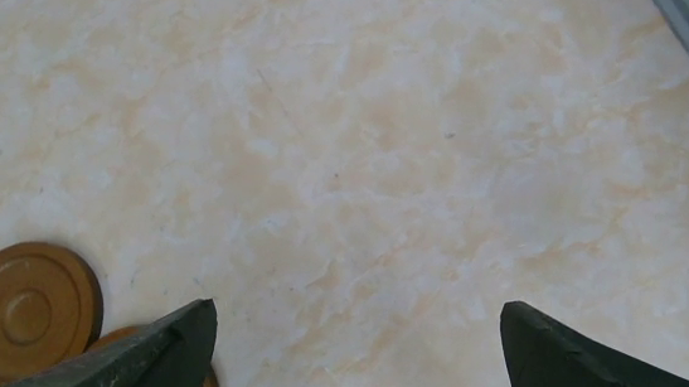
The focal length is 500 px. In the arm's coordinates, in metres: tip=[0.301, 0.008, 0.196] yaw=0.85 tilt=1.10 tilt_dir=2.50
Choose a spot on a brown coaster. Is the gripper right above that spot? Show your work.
Brown coaster: at (33, 295)
Spot straight below the gripper: (402, 332)
Error right in the picture ≈ -0.267 m
Error up in the picture ≈ 0.024 m
Picture right, in the arm's axes = (cos(yaw), sin(yaw)) = (cos(0.85), sin(0.85)) = (0.660, 0.751)
Picture up, in the arm's axes = (-sin(yaw), cos(yaw)) = (-0.751, 0.660)
Move = error right × picture right + error up × picture up = -0.267 × (0.660, 0.751) + 0.024 × (-0.751, 0.660) = (-0.194, -0.185) m
Target = tip + move = (0.301, 0.008) + (-0.194, -0.185) = (0.107, -0.177) m
Distance to move = √((-0.194)² + (-0.185)²) = 0.268 m
Lined up (within 0.02 m)? 0.268 ≥ 0.02, so no
